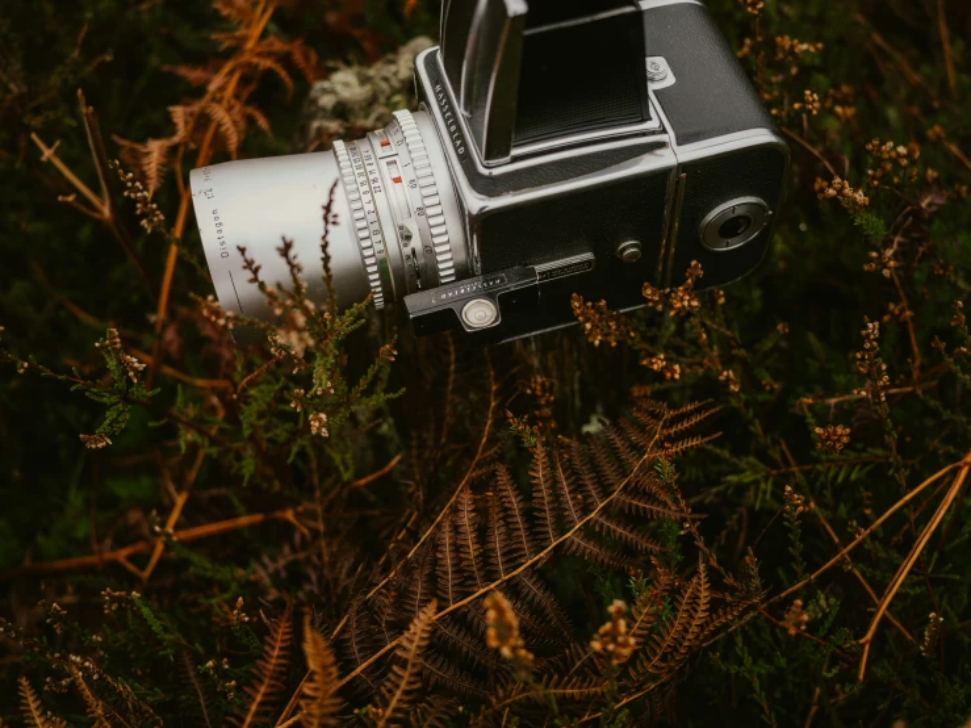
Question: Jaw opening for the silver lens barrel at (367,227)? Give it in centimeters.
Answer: ~6.2 centimeters

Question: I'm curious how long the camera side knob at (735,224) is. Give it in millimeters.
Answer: ~29 millimeters

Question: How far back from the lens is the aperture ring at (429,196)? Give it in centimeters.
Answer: ~46.3 centimeters

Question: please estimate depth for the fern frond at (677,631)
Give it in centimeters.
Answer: ~40.3 centimeters

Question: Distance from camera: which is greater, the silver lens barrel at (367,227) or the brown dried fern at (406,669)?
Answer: the silver lens barrel

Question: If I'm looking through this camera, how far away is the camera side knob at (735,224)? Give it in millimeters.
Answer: ~476 millimeters

